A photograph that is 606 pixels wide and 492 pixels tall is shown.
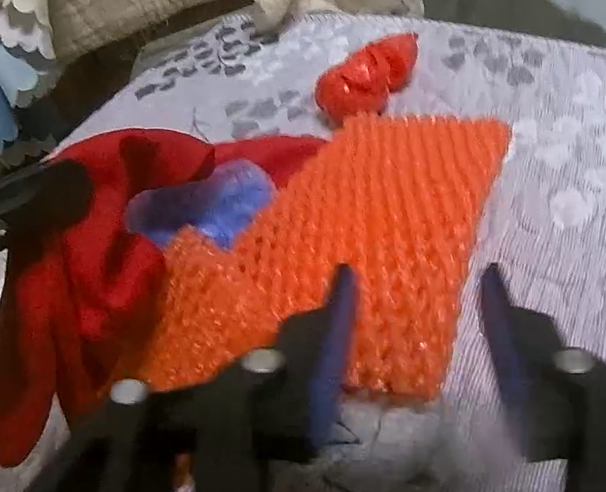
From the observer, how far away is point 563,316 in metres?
0.17

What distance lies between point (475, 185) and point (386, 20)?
289 millimetres

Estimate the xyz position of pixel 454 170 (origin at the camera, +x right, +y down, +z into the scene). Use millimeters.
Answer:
(63, -31, 177)

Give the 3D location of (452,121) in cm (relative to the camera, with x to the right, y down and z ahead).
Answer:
(7.1, -6.0, 20.1)

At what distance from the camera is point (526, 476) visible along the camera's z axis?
0.460 feet

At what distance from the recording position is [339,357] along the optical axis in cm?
10.0

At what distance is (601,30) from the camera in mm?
407

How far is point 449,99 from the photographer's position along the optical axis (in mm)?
292

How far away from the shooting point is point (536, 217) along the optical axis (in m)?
0.21

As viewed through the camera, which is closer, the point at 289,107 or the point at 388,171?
the point at 388,171

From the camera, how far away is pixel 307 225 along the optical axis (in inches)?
6.82

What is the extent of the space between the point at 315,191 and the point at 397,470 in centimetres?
11.4

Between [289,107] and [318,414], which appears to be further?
[289,107]

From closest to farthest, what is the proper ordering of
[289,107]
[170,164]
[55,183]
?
[55,183]
[170,164]
[289,107]

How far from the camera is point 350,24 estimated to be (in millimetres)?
399

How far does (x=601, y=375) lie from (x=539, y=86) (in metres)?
0.27

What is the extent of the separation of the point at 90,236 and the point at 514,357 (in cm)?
12.7

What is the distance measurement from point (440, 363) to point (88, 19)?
1.946 ft

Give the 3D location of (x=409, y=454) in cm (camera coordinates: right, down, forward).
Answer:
(3.2, 7.2, 13.9)

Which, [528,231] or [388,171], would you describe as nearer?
[388,171]

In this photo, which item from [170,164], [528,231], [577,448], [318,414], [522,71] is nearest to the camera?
[577,448]

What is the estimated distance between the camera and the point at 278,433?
0.239 feet

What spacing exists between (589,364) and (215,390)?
0.228 ft
